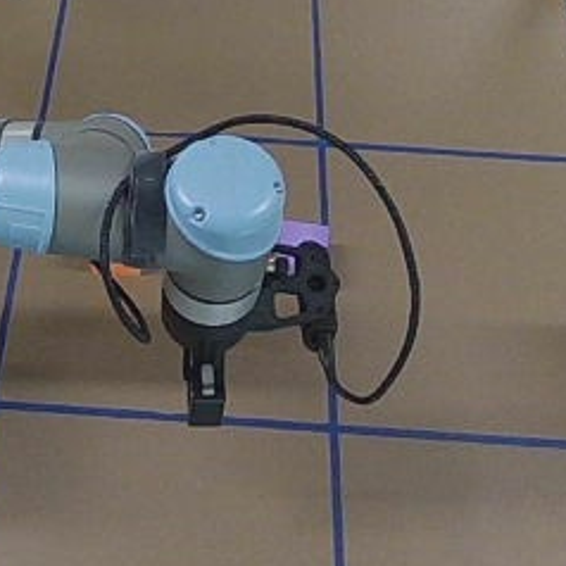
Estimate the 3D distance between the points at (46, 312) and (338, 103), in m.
0.520
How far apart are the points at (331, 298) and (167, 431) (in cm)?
40.6
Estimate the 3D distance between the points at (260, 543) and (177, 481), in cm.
10.9
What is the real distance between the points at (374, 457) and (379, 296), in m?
0.203
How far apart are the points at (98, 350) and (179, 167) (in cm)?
56.0
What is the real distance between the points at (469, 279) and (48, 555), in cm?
60.6
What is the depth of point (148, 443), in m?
0.995
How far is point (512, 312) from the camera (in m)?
1.089
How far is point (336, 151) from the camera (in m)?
1.227
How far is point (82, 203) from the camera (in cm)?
56.1
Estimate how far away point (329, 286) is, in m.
0.676
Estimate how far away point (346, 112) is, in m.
1.267
